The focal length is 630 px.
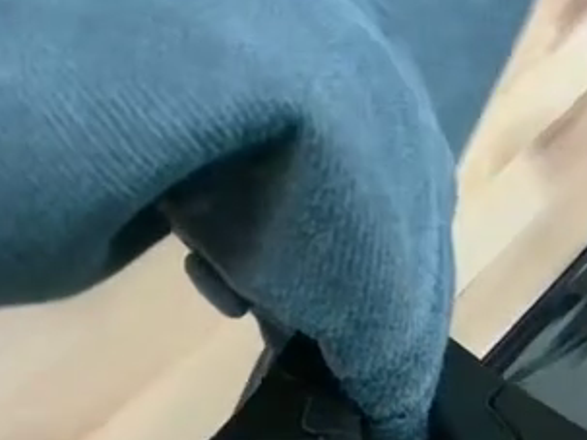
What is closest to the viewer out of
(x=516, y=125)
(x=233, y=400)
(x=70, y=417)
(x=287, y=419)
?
(x=287, y=419)

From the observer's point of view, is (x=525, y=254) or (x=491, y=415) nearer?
(x=491, y=415)

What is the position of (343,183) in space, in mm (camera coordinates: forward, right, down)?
(78, 6, -5)

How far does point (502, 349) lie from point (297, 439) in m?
0.371

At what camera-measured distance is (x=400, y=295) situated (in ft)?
0.249

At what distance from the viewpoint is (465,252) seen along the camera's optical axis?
371 millimetres

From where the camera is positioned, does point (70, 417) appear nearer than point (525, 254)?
Yes

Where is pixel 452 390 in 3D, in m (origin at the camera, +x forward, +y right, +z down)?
(0.072, 0.019, 0.020)

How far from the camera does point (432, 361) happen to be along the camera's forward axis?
77 millimetres

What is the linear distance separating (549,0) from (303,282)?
35.8 cm

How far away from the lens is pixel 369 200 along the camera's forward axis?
7.8 cm

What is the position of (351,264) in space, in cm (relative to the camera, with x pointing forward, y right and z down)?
(7.7, 0.7, 0.5)

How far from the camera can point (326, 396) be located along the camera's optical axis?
0.071 m

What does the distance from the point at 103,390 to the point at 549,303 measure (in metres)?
0.282

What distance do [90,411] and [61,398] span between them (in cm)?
1.5

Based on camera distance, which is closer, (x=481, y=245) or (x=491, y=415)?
(x=491, y=415)

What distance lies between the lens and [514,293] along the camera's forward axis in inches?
15.65

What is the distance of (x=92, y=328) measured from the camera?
0.896 ft

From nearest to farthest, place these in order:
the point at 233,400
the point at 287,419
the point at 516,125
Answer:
the point at 287,419, the point at 233,400, the point at 516,125

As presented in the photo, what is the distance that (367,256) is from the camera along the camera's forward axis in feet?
0.251

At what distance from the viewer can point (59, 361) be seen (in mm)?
270

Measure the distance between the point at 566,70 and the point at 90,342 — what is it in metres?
0.320

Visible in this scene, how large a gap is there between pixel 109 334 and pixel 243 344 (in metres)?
0.065
